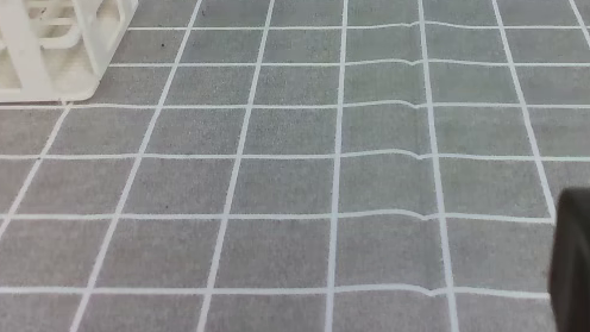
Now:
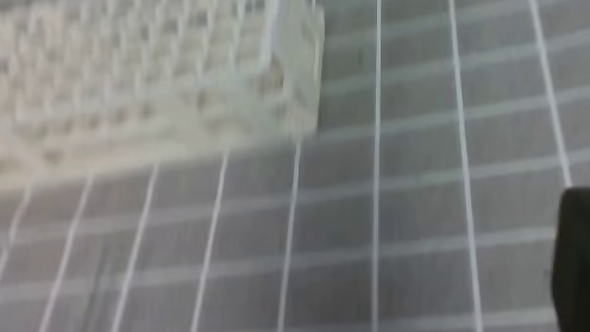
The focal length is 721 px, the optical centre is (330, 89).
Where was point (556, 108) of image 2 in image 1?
[341, 113]
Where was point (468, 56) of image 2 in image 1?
[271, 59]
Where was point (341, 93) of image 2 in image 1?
[133, 69]
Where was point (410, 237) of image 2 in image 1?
[161, 204]
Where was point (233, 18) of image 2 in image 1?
out of view
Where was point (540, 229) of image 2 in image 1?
[298, 212]
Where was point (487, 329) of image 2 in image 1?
[215, 297]
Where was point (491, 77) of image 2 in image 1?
[288, 80]
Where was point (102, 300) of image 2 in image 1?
out of view
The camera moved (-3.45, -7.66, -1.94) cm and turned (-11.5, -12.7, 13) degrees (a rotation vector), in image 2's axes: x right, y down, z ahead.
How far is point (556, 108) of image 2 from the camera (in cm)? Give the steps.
Match in image 1: (341, 113)
Lens distortion: small
Without the rotation = (341, 113) rotated by (11.5, 12.7, -13) degrees = (493, -56)
Shift in y = -56 - 108 = -164 px
Pixels from centre = -56 - 89 = -145 px
Depth = (focal length * move down - pixels from centre * move ahead) / shift = (721 * (-7.66) - (-145) * (-1.94)) / (-164) = (-5522.86 - 281.3) / (-164) = -5804.16 / (-164) = 35.4 cm
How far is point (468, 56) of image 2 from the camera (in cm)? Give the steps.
Match in image 1: (271, 59)
Lens distortion: small
Without the rotation = (271, 59) rotated by (11.5, 12.7, -13) degrees = (409, -93)
Shift in y = -93 - 56 = -149 px
Pixels from centre = -93 - 89 = -182 px
Depth = (focal length * move down - pixels from centre * move ahead) / shift = (721 * (-7.66) - (-182) * (-1.94)) / (-149) = (-5522.86 - 353.08) / (-149) = -5875.94 / (-149) = 39.4 cm
